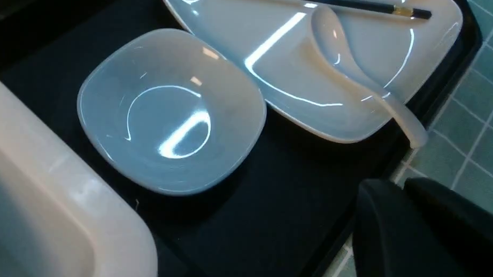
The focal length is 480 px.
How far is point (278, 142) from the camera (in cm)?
38.8
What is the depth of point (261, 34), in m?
0.436
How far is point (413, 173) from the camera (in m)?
0.401
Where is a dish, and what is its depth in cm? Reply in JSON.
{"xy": [171, 104], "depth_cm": 38.0}
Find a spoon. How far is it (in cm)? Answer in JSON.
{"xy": [332, 46], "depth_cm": 42.7}
